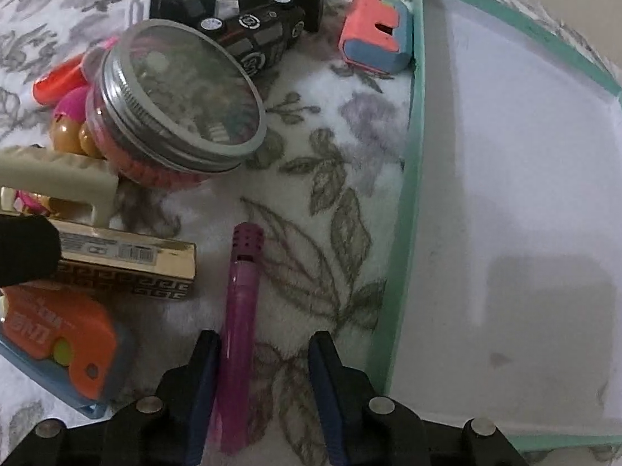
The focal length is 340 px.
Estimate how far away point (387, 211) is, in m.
0.14
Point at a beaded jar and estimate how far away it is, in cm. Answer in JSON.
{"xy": [177, 103], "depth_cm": 11.0}
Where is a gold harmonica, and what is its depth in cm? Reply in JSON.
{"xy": [127, 264], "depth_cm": 11.1}
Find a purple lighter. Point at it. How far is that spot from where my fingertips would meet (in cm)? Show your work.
Where the fingertips would meet: pixel (264, 345), depth ≈ 12.9 cm
Purple lighter: pixel (242, 332), depth ≈ 11.6 cm
Forward = object depth − fingertip depth = 11.6 − 12.9 = -1.3 cm
Right of the fingertips ≈ -0.8 cm
Down from the fingertips ≈ -0.8 cm
Total distance = √(forward² + right² + down²) = √((-1.3)² + (-0.8)² + (-0.8)²) = 1.7 cm
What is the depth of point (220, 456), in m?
0.11
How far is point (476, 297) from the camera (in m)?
0.13
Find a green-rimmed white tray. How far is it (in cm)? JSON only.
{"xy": [412, 192], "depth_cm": 12.3}
